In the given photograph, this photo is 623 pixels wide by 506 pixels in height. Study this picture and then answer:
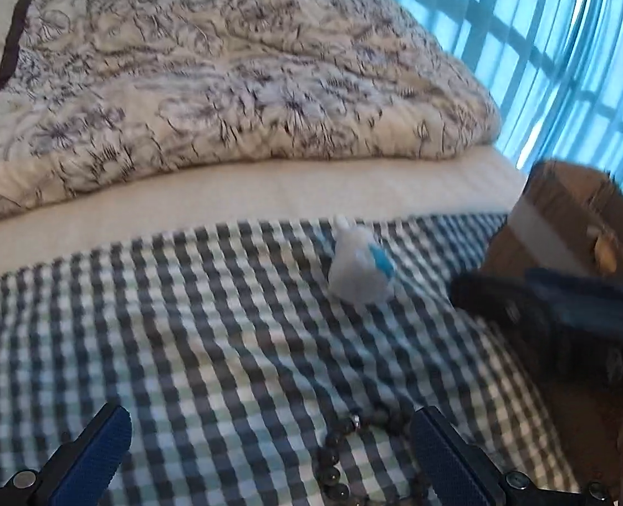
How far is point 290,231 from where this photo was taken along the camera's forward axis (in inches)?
11.79

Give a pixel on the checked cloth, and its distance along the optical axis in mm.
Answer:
[116,347], 197 mm

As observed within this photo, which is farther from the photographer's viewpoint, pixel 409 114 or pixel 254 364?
pixel 409 114

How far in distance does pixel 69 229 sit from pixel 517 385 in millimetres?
435

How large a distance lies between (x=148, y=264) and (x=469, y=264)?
30.8 cm

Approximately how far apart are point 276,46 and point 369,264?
47.5 cm

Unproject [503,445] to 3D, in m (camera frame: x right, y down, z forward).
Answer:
(0.151, 0.135, 0.198)

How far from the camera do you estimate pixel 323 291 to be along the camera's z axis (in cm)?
27.2

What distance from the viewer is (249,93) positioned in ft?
1.210

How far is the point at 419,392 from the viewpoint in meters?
0.221

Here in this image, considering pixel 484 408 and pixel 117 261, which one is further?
pixel 117 261

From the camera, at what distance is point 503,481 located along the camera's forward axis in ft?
0.201

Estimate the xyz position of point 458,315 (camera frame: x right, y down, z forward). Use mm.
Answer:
(126, 48, 269)

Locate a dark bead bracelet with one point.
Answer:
(332, 480)

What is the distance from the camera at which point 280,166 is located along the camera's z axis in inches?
16.02

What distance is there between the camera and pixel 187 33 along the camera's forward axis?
1.656 ft

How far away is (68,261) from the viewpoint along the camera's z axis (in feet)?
0.779

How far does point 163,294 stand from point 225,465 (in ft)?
0.445

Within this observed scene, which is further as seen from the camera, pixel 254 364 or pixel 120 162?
pixel 120 162

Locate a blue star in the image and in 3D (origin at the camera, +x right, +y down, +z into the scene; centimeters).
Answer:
(360, 269), at (3.4, 1.1, 23.7)
